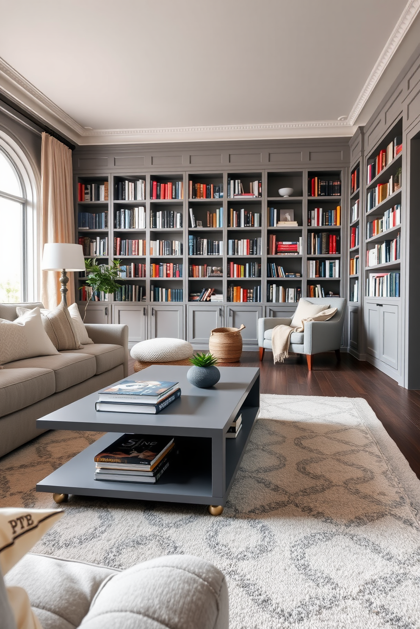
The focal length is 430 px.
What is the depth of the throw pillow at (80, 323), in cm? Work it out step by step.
Edge pixels: (70, 305), (87, 344)
Actual span ≈ 36.7 cm
Apparent span = √((87 - 70)² + (344 - 305)²) = 43 px
Depth = focal length × actual span / apparent span = 430 × 36.7 / 43 = 367.0 cm
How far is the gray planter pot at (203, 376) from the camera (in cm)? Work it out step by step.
Edge pixels: (186, 376), (220, 376)
Actual span ≈ 17.0 cm
Apparent span = 220 - 186 = 34 px
Depth = focal length × actual span / apparent span = 430 × 17.0 / 34 = 215.0 cm
